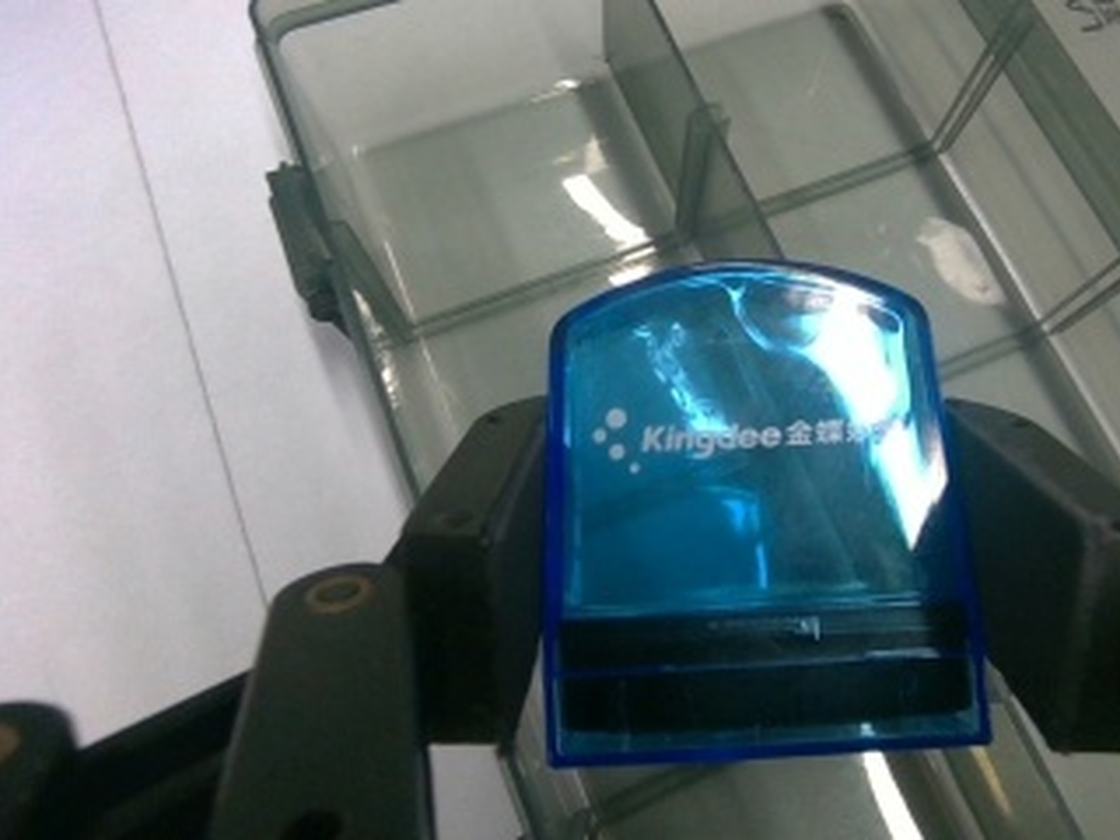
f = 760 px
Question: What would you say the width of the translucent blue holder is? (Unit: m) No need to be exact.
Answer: around 0.04 m

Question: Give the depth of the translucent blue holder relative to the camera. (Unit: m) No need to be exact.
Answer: around 0.08 m

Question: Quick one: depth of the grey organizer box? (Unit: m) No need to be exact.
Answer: around 0.17 m

